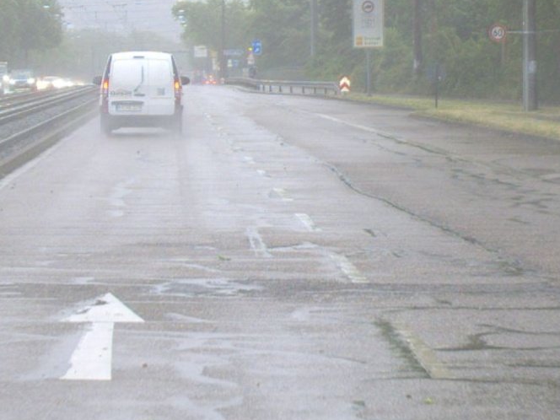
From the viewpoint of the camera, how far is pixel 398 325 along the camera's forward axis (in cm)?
1702

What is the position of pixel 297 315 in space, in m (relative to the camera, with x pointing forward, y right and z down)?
(17.86, 0.11, 0.64)

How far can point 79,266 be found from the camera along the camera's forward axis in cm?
2145

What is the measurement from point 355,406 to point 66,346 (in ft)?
10.6

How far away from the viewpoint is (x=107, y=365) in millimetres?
14651

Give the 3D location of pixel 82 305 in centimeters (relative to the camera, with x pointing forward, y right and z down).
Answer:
(1812, -124, 59)

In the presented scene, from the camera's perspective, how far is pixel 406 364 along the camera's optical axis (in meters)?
14.8

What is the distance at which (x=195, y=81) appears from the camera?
2363 inches

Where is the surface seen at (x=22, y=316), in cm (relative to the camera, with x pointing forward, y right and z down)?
(1742, -155, 64)

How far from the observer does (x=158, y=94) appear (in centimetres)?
6005

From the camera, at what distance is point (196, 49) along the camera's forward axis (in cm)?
6034

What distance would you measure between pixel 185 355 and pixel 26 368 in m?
1.04

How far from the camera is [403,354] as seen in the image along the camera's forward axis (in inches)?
605

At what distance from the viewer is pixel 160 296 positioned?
746 inches

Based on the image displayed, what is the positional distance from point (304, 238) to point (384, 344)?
356 inches
